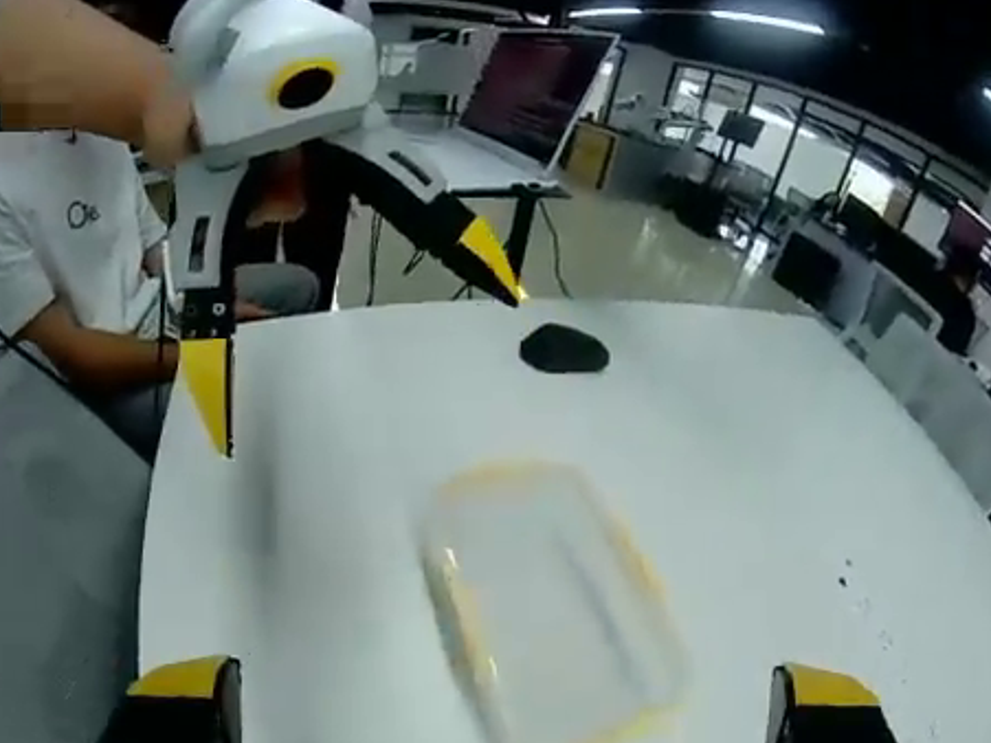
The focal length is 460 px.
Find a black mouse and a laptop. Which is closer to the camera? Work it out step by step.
Black mouse: pixel (554, 348), depth ≈ 49.7 cm
Laptop: pixel (517, 124), depth ≈ 58.7 cm
Comparison: 49.7 < 58.7
Closer to the camera: black mouse
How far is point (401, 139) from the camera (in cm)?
19.1
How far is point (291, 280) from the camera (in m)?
0.879
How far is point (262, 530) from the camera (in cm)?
30.6
